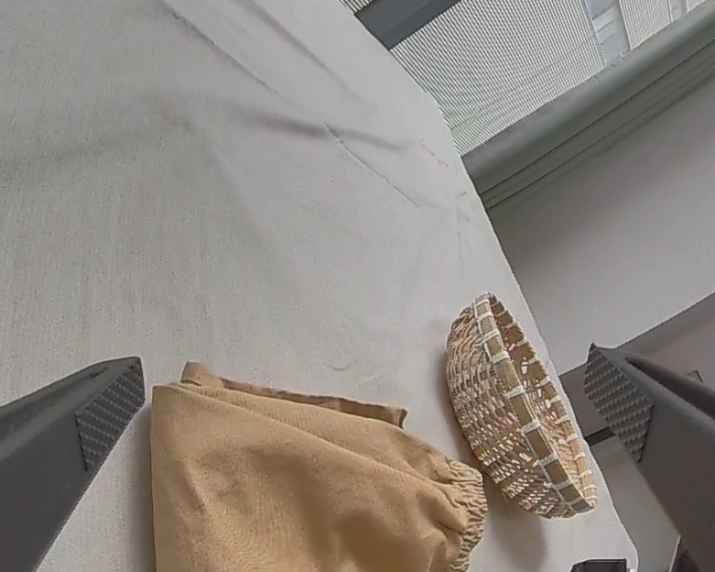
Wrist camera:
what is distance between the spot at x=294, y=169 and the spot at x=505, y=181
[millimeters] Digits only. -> 1579
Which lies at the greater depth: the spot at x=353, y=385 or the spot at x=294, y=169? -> spot at x=294, y=169
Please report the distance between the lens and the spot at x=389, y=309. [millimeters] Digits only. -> 516
